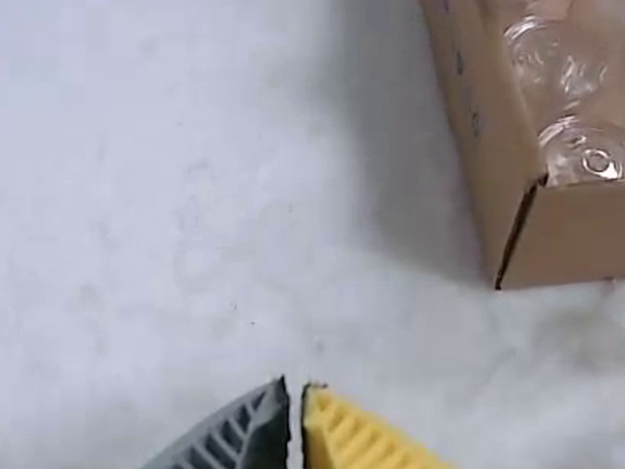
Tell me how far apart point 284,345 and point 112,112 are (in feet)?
0.33

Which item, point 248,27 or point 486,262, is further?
point 248,27

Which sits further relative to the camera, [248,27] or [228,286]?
[248,27]

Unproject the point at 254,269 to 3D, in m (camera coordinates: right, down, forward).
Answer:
(-0.016, 0.010, 0.202)

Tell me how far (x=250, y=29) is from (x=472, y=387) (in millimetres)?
146

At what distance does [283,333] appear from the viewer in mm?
191

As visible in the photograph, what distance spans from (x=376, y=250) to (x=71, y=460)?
97mm

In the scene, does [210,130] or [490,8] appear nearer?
[490,8]

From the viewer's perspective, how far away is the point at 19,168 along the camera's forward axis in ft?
0.73

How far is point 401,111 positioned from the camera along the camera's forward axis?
0.23 m

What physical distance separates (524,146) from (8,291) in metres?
0.14

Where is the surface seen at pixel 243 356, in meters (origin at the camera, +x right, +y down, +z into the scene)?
(-0.018, 0.032, 0.188)

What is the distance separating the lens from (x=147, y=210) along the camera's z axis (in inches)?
8.38

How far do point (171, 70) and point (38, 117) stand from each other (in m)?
0.04

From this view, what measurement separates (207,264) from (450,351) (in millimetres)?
72

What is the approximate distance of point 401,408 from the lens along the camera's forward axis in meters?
0.18

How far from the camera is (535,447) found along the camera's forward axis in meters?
0.17

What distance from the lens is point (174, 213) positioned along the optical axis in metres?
0.21

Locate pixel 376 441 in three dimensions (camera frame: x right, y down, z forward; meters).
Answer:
(0.010, 0.033, 0.112)

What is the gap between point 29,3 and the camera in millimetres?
261

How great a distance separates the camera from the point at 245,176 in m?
0.22
